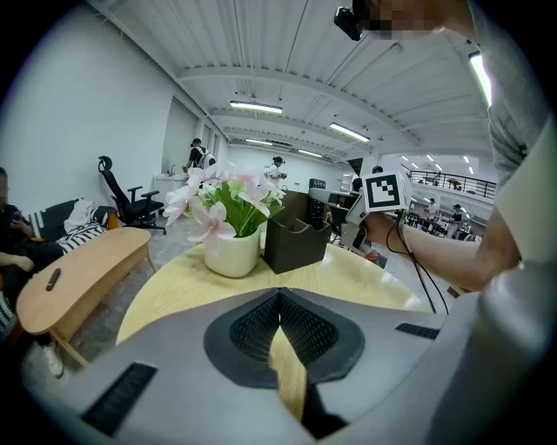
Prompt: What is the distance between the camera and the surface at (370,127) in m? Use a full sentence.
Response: The camera sees the surface at (370,127) at a depth of 2.56 meters.

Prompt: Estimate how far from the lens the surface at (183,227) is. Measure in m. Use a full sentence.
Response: The surface at (183,227) is at a depth of 1.97 meters.

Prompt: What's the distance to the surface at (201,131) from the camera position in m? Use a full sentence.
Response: The surface at (201,131) has a depth from the camera of 3.18 meters.

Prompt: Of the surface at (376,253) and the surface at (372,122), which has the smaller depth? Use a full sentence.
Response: In the depth comparison of the surface at (376,253) and the surface at (372,122), the closer one is the surface at (376,253).

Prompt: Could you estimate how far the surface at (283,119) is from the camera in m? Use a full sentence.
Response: The depth of the surface at (283,119) is 3.33 meters.

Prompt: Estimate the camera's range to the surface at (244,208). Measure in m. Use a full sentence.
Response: The camera sees the surface at (244,208) at a depth of 0.21 meters.

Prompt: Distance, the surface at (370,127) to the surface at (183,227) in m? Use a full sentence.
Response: The real-world distance between the surface at (370,127) and the surface at (183,227) is approximately 4.86 meters.

